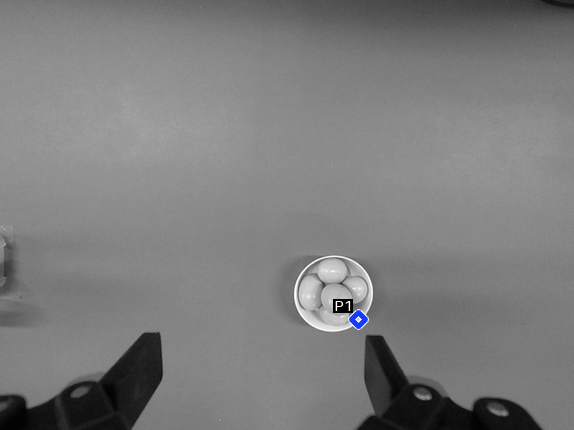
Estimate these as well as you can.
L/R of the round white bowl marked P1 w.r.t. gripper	Right
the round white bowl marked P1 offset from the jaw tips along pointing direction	0.349 meters
